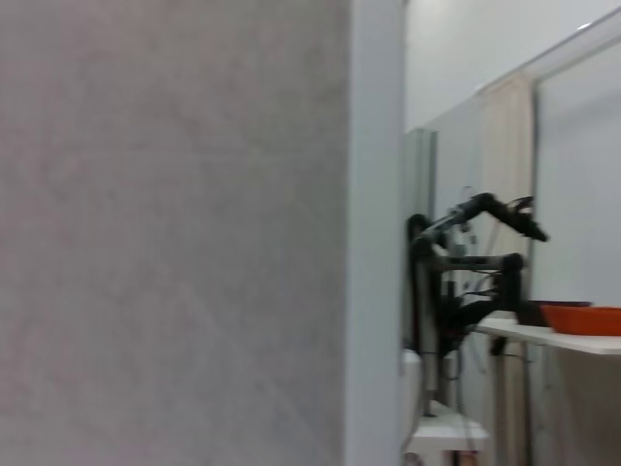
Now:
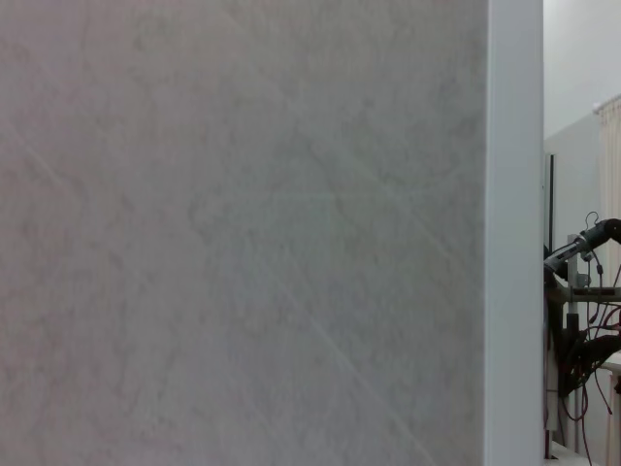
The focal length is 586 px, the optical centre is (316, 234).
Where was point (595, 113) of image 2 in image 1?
[478, 94]
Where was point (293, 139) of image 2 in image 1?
[157, 99]
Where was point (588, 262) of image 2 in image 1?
[464, 233]
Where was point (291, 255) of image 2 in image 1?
[156, 219]
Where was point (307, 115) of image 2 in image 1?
[172, 74]
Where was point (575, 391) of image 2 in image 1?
[451, 353]
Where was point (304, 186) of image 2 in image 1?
[169, 149]
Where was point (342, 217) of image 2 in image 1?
[209, 181]
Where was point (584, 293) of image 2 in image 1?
[459, 262]
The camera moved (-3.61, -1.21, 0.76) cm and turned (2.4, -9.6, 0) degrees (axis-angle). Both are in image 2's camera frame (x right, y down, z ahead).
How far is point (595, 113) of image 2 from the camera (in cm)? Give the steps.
Match in image 1: (478, 94)
Lens distortion: small
With the camera's turn undone = (478, 94) rotated by (-2.4, 9.6, 0) degrees = (588, 112)
Shift in x = 588 - 595 = -7 px, too small to triangulate
Depth by eye ≈ 383.3 cm
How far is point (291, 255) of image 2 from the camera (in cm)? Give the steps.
Match in image 1: (156, 219)
Lens distortion: small
With the camera's turn undone = (156, 219) rotated by (-2.4, 9.6, 0) degrees = (258, 244)
Shift in x = 258 - 291 = -33 px
Pixels from centre = 258 - 316 = -58 px
Depth = (focal length · move right - pixels from centre · move ahead) / shift = (586 · (-3.61) - (-58) · 0.76) / (-33) = (-2115.46 - (-44.08)) / (-33) = -2071.38 / (-33) = 62.8 cm
